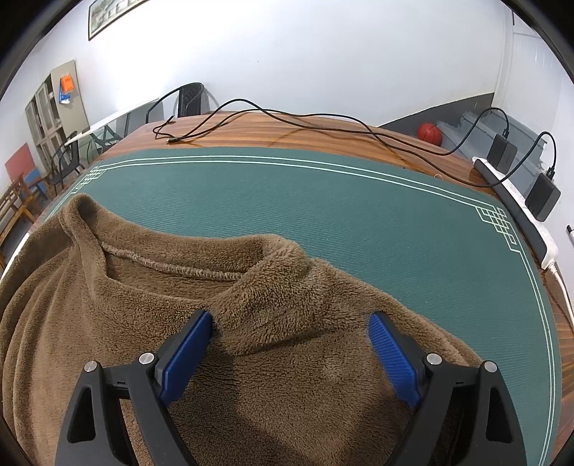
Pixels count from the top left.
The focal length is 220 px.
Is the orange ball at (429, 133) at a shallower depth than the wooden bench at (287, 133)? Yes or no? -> No.
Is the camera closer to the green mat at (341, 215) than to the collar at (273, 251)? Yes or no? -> No.
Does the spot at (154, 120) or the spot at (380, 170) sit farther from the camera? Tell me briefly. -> The spot at (154, 120).
